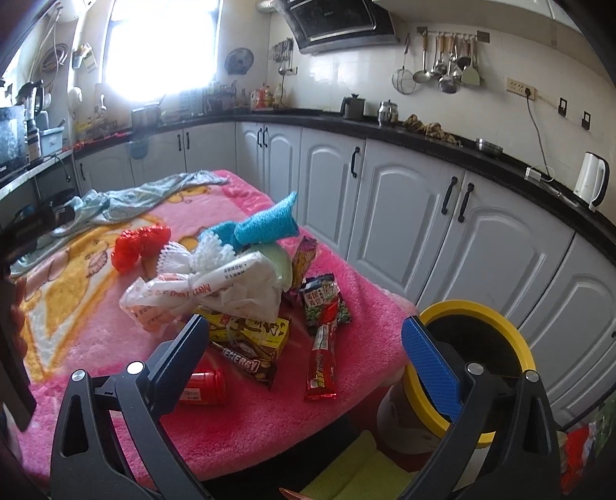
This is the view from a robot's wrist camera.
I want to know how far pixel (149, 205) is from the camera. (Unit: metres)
Approximately 0.501 metres.

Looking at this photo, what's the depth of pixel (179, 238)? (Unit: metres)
Approximately 0.396 metres.

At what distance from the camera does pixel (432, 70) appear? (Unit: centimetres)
Pixel (432, 70) sits about 84.2 centimetres away.

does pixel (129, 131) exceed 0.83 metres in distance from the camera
Yes.

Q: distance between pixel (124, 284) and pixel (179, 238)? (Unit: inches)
roughly 5.7 inches

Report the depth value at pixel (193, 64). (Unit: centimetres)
Its depth is about 145.4 centimetres.

